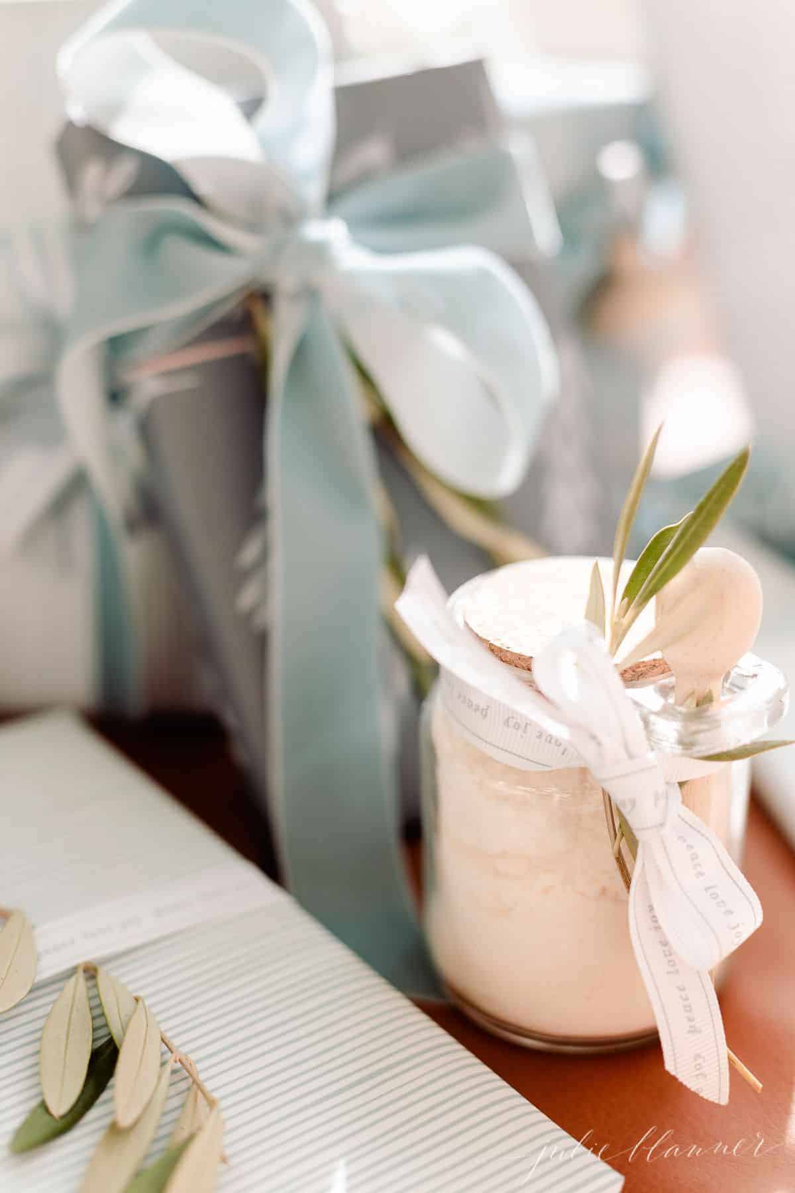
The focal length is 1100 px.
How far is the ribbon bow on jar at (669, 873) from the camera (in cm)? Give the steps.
Edge pixels: (416, 561), (728, 1093)
Actual size ≈ 16.6 cm
Size in the image = √((728 − 416)² + (1093 − 561)²) = 617 px
Distance = focal length × actual size / size in the image = 1100 × 16.6 / 617 = 29.6 cm
